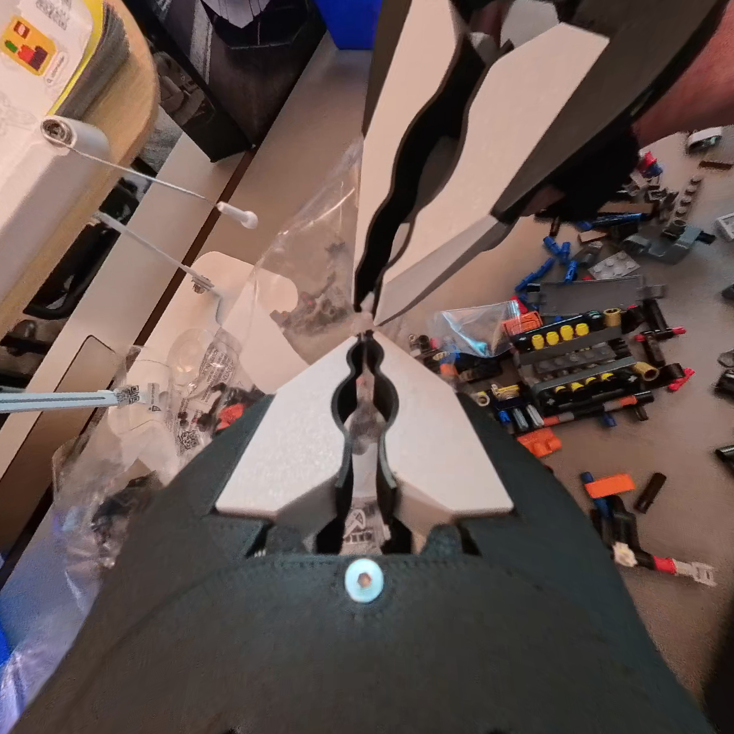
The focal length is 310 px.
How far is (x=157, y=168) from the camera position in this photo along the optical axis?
1.85 metres

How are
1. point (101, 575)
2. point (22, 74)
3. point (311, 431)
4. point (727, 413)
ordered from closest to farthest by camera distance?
point (311, 431)
point (22, 74)
point (727, 413)
point (101, 575)

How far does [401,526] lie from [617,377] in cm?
15.5

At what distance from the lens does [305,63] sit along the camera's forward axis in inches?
15.52

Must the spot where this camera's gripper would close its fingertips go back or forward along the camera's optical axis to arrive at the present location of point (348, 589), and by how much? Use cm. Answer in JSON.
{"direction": "back", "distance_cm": 10.3}

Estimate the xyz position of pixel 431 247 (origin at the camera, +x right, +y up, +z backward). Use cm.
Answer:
(2.2, 4.1, -10.6)

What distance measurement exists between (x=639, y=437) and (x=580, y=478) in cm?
4.0

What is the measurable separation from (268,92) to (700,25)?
448 millimetres

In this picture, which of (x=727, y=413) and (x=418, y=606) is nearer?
(x=418, y=606)

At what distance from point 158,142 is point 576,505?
2804 mm

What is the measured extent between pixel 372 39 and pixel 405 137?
37.3cm

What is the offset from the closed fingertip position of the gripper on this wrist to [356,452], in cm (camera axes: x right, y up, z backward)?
(-0.8, -7.8, -7.3)

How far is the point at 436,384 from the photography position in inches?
3.92

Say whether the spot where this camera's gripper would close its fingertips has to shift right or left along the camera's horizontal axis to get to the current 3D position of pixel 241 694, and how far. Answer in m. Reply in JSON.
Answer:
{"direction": "left", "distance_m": 0.016}

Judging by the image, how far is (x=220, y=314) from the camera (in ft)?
1.06

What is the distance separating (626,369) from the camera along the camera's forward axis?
16.7cm

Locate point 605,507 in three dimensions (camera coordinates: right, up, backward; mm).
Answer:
(133, -78, -171)

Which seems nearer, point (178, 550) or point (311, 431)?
point (178, 550)

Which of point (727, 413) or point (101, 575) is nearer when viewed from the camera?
point (727, 413)

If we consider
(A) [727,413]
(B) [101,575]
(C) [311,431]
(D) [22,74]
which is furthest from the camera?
(B) [101,575]

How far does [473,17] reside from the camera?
101 millimetres

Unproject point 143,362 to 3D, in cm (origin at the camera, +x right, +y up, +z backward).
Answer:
(-25.0, 0.5, -34.6)

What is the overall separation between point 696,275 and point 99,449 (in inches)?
21.13

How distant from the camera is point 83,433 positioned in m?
0.36

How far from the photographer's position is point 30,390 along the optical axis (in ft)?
1.37

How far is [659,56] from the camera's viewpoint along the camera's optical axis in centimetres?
6.5

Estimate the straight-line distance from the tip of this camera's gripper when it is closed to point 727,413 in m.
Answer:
0.20
